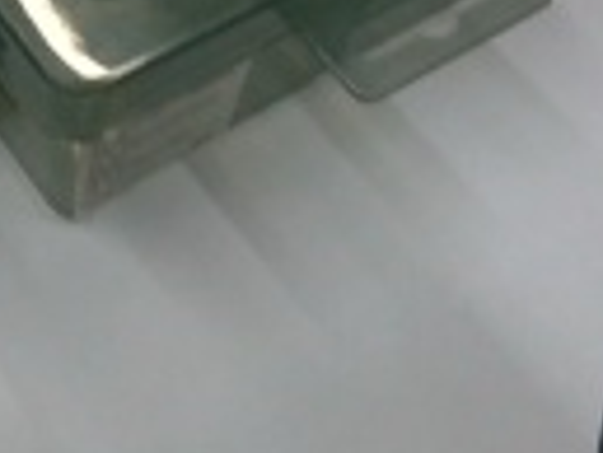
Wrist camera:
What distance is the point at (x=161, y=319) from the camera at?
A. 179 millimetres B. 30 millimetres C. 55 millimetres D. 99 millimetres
A. 179 millimetres
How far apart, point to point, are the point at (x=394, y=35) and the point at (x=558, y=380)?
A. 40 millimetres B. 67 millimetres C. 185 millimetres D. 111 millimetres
B. 67 millimetres
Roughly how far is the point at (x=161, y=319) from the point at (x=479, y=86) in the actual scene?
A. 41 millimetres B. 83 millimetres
B. 83 millimetres
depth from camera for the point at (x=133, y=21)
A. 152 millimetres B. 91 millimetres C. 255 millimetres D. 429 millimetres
A. 152 millimetres
